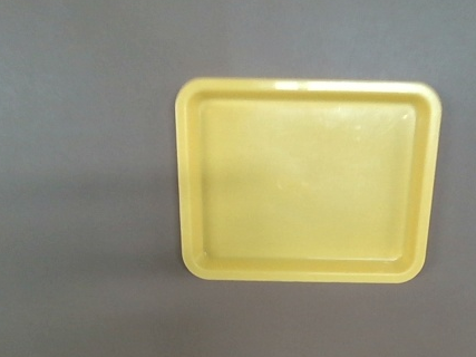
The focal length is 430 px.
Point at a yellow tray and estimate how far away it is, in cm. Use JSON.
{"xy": [306, 176], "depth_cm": 58.9}
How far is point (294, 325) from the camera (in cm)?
64.7
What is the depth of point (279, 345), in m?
0.66
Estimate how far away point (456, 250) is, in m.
0.61
